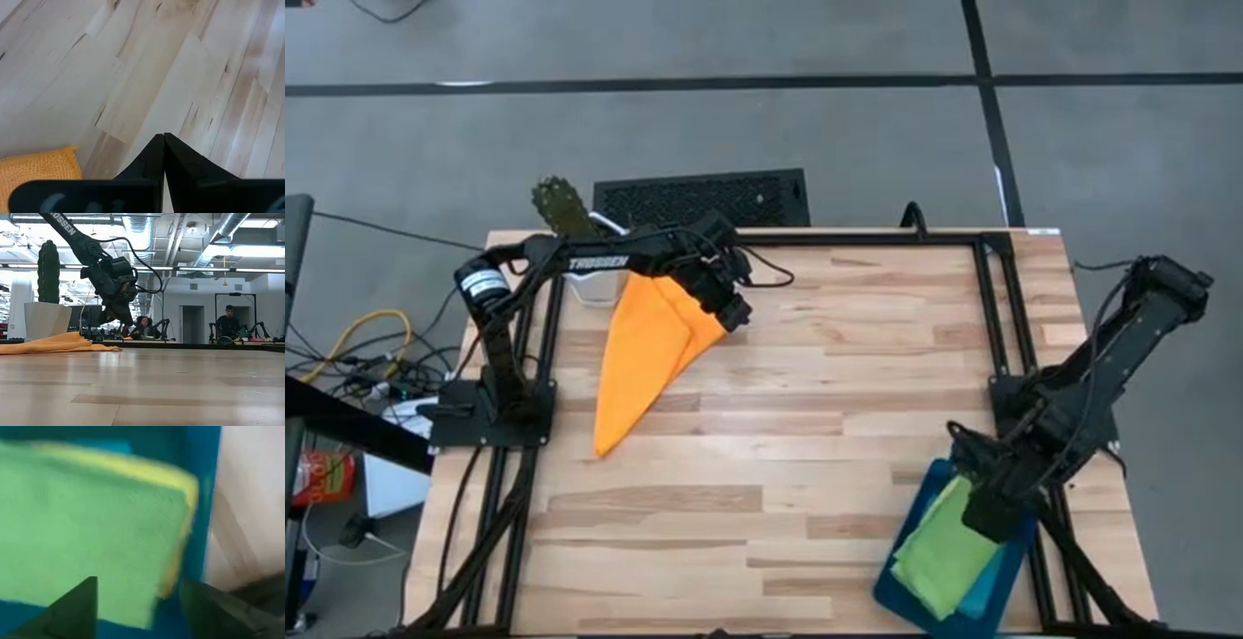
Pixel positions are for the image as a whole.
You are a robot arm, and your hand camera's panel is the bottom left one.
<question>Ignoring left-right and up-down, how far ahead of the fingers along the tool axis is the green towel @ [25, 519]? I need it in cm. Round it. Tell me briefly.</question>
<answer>That'd be 7 cm.</answer>
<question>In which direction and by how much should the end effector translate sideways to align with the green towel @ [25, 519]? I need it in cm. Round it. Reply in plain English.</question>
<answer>7 cm to the left to line up with the green towel @ [25, 519].</answer>
